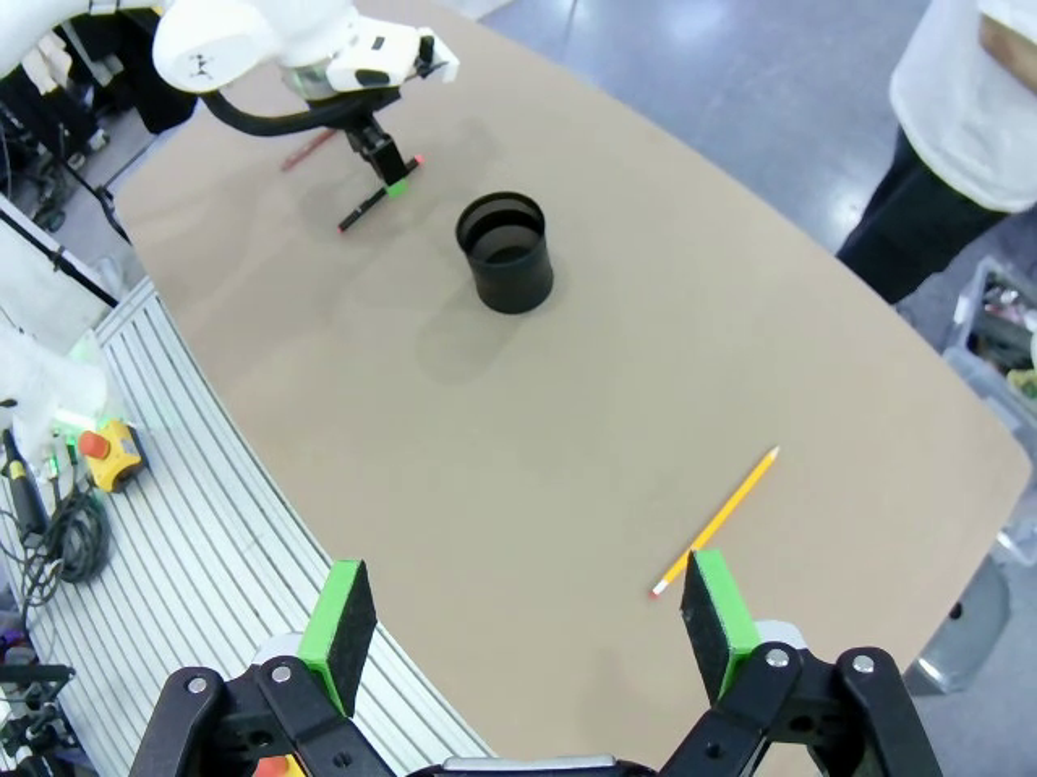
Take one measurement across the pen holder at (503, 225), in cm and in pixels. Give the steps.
Actual size ~ 12.0 cm
Opposite edges: (489, 194), (527, 309)
Size in pixels = sqrt((527 - 489)**2 + (309 - 194)**2) = 121 px
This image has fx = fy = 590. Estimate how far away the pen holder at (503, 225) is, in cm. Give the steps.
Distance from the camera = focal length * actual size / size in pixels = 590 * 12.0 / 121 = 58.5 cm
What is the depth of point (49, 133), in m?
1.899
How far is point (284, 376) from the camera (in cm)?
60.8
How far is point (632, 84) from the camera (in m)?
1.942
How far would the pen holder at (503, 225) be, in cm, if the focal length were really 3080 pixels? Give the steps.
Distance from the camera = focal length * actual size / size in pixels = 3080 * 12.0 / 121 = 305.5 cm
